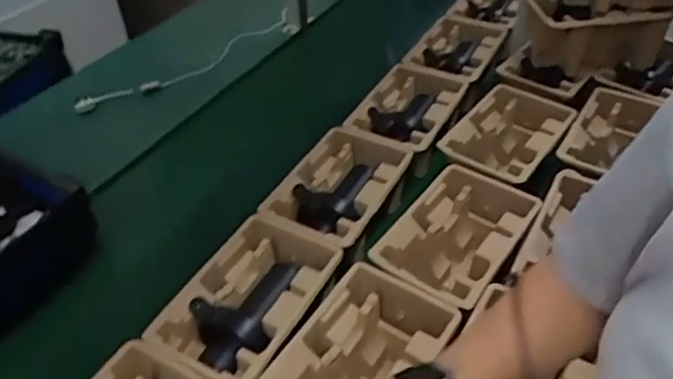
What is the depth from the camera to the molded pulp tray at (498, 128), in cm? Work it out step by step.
Edge pixels: (436, 145), (577, 112)
Actual span across the line of sight ≈ 23.8 cm
Apparent span = √((577 − 436)² + (145 − 112)²) = 145 px
Focal length ≈ 560 px
Distance = focal length × actual span / apparent span = 560 × 23.8 / 145 = 91.9 cm
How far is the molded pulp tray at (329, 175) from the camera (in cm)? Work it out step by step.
Edge pixels: (258, 211), (412, 152)
Actual span across the line of sight ≈ 24.8 cm
Apparent span = √((412 − 258)² + (211 − 152)²) = 165 px
Distance = focal length × actual span / apparent span = 560 × 24.8 / 165 = 84.2 cm
